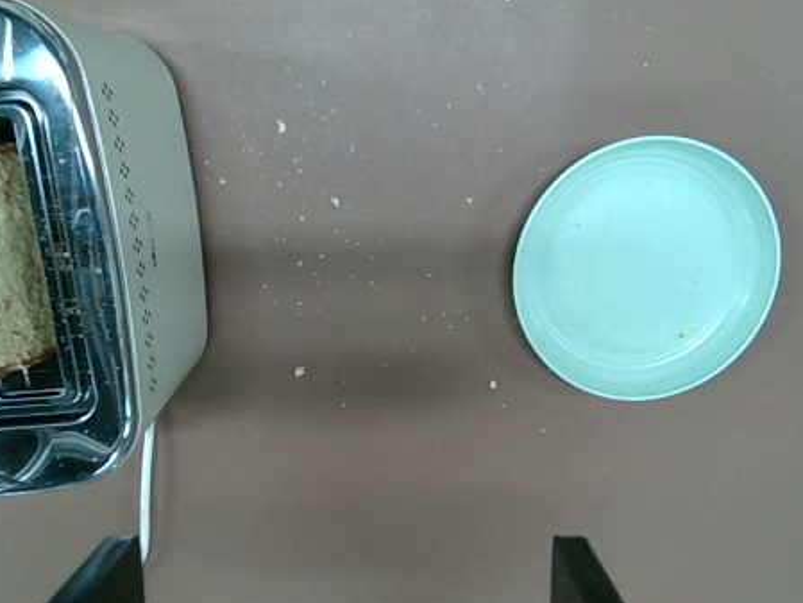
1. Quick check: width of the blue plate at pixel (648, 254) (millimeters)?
200 mm
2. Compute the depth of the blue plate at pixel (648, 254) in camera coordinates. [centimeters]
52.3 cm
